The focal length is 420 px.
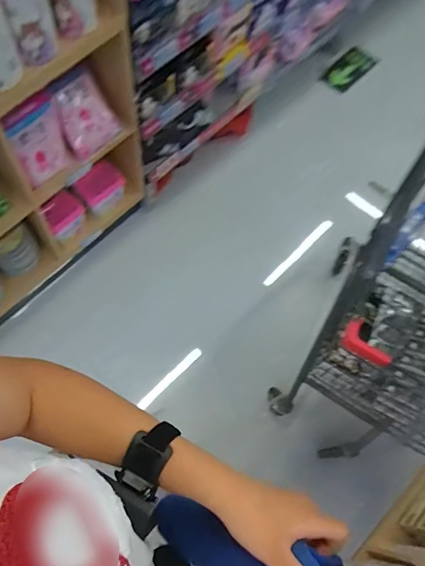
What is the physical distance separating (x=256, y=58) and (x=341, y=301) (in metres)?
1.119

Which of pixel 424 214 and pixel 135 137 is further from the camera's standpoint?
pixel 135 137

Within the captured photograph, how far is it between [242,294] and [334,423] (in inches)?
28.07

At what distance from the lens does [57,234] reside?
1.522m

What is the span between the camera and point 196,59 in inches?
60.26

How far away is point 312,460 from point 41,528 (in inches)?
54.98

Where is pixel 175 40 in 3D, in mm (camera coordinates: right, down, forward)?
(-120, -693, 1383)

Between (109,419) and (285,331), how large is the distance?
150.2 centimetres

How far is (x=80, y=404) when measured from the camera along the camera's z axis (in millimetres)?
357

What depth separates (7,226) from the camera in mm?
1245

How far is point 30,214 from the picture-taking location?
4.249 feet

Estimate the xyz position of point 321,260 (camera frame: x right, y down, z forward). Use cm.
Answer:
(44.6, -7.0, 183.3)

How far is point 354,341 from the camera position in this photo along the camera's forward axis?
2.283 feet

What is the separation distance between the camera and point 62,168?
1357mm

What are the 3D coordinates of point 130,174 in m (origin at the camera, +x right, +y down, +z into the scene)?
(-0.307, -0.378, 1.601)

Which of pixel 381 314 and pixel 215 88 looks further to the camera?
pixel 215 88

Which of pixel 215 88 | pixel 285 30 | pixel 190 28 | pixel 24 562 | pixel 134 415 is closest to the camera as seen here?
pixel 24 562

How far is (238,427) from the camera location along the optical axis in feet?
4.995

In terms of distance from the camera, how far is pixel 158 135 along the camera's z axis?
1602mm

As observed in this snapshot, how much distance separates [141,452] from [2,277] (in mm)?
1394

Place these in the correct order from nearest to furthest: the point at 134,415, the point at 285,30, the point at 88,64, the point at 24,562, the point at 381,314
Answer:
1. the point at 24,562
2. the point at 134,415
3. the point at 381,314
4. the point at 88,64
5. the point at 285,30

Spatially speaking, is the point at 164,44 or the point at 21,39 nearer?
the point at 21,39

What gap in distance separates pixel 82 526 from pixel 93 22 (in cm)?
121.3
